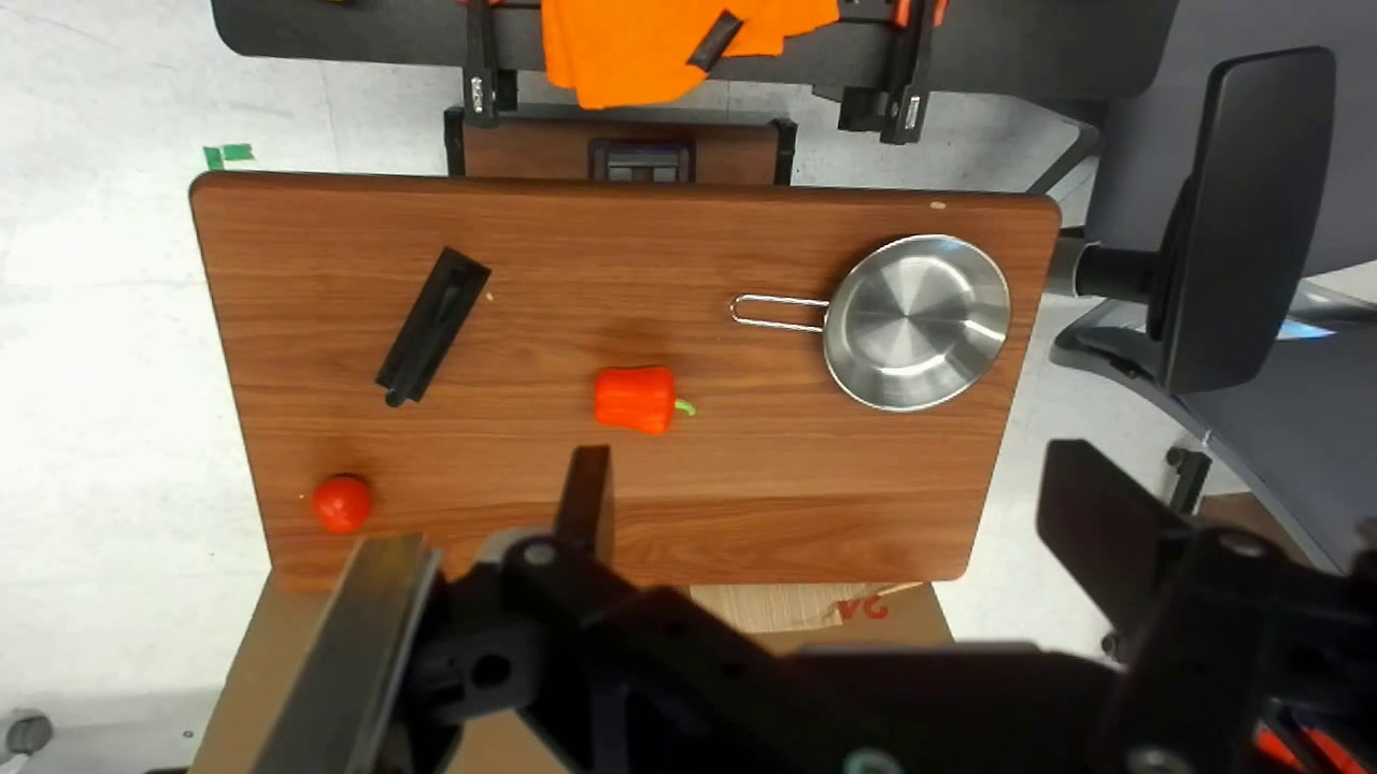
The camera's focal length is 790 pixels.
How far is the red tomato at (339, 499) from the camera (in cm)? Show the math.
Physical span ~ 4.2 cm
Endpoints: (322, 482), (363, 523)
Span in the image = sqrt((363 - 322)**2 + (523 - 482)**2) = 58 px
Depth = focal length * physical span / span in the image = 790 * 4.2 / 58 = 57.2 cm
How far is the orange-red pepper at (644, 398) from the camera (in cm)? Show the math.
Physical span ~ 4.6 cm
Endpoints: (644, 368), (644, 432)
Span in the image = 432 - 368 = 64 px
Depth = focal length * physical span / span in the image = 790 * 4.6 / 64 = 56.8 cm
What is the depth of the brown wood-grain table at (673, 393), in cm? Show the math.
Physical span ~ 58.7 cm
Endpoints: (230, 380), (1012, 403)
Span in the image = sqrt((1012 - 230)**2 + (403 - 380)**2) = 782 px
Depth = focal length * physical span / span in the image = 790 * 58.7 / 782 = 59.3 cm
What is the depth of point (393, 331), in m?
0.559
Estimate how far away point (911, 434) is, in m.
0.631
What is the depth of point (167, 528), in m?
1.490
